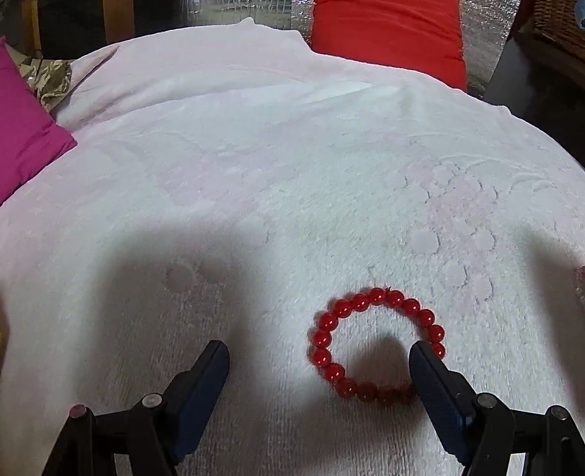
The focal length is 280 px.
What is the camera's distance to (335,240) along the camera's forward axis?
15.3cm

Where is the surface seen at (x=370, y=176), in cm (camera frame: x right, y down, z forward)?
(5.4, -4.4, 19.0)

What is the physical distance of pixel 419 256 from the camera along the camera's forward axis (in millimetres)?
147

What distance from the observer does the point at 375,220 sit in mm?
162

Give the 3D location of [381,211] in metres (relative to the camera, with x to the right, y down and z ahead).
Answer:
(0.055, -0.017, 0.168)

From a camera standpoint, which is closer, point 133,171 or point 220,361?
point 220,361

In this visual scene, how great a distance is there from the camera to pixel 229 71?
33.2 centimetres

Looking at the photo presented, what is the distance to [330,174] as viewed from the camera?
0.620 feet

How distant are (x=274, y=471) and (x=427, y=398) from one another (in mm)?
66

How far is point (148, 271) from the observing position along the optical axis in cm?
13.6

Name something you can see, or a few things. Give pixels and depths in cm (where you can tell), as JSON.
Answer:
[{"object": "red pillow", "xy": [387, 21]}, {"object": "red bead bracelet", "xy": [373, 345]}, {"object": "white embossed blanket", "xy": [271, 195], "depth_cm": 17.4}]

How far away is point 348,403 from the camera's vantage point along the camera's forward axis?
99mm

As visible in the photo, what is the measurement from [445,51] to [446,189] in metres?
0.585

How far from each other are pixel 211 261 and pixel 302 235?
5.1 cm

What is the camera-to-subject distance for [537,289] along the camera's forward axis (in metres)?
0.131

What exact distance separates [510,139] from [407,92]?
0.564ft

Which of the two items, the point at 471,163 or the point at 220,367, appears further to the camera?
the point at 471,163

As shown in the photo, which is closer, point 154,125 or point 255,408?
point 255,408
